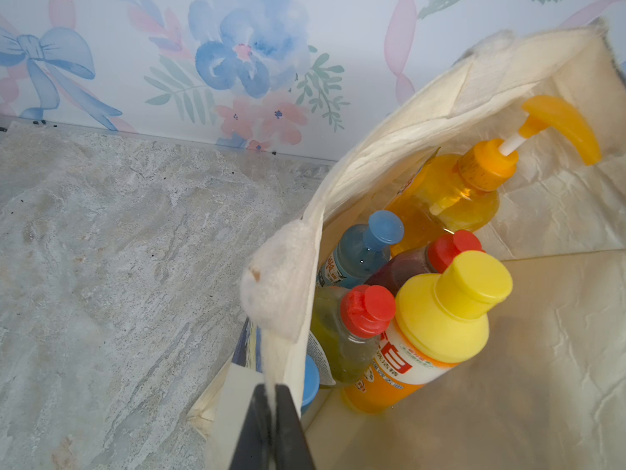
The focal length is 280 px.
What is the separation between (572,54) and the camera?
211mm

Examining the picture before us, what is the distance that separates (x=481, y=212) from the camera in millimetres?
270

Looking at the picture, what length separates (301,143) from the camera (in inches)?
19.28

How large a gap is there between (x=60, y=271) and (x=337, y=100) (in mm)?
430

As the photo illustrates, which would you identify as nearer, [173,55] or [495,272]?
[495,272]

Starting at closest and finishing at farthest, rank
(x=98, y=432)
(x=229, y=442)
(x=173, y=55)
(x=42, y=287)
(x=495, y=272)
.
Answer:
1. (x=229, y=442)
2. (x=495, y=272)
3. (x=98, y=432)
4. (x=42, y=287)
5. (x=173, y=55)

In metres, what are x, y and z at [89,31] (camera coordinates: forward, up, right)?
(0.310, 0.233, -0.273)

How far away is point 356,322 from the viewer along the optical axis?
182 millimetres

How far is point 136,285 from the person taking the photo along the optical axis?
31.8 centimetres

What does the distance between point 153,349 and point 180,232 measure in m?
0.141

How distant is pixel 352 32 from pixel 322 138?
0.499 ft

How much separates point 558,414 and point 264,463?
28.4cm

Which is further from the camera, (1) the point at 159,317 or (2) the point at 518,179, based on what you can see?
(1) the point at 159,317

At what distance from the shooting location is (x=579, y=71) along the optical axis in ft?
0.701

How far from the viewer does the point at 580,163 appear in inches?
9.73

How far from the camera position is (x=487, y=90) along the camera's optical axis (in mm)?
188

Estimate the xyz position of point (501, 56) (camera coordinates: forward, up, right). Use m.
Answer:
(0.176, 0.094, 0.103)

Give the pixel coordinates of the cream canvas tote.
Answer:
(285, 294)
